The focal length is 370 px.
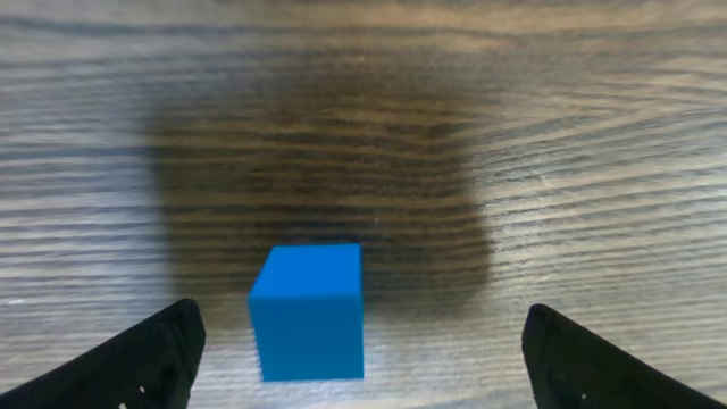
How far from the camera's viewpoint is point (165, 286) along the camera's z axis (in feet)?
0.367

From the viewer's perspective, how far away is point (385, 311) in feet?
0.382

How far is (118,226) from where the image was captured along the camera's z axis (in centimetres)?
10.6

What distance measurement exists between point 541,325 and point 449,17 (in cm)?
7.9

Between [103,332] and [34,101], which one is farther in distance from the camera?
[103,332]

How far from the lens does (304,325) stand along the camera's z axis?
86 millimetres

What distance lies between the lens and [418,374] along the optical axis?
0.125m

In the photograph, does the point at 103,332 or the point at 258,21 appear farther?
the point at 103,332

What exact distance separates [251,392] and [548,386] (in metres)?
0.092

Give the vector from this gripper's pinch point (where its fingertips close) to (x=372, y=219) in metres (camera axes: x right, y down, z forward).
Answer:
(0.003, -0.027, 0.007)

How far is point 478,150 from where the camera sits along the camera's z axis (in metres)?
0.101

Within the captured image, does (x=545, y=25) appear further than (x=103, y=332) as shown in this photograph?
No

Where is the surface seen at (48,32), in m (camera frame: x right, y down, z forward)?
(-0.076, -0.043, 0.090)

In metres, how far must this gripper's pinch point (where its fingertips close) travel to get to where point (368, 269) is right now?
0.017

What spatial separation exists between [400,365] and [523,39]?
10.3 centimetres

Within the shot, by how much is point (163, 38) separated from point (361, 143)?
0.182 feet

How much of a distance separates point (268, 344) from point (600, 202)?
0.324ft

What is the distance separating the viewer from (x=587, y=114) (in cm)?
9.9

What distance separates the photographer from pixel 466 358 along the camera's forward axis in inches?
4.85

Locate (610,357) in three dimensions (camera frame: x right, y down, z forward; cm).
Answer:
(4.7, 2.8, 7.0)

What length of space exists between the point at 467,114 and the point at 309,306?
0.208ft

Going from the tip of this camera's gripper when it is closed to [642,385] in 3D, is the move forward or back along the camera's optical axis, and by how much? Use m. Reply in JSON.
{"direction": "back", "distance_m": 0.037}

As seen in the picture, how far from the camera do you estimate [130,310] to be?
11.4 cm

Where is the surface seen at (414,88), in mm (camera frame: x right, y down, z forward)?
(13, -31, 96)

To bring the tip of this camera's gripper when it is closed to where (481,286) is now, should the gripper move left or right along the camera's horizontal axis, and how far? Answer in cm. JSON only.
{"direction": "right", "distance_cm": 3.6}
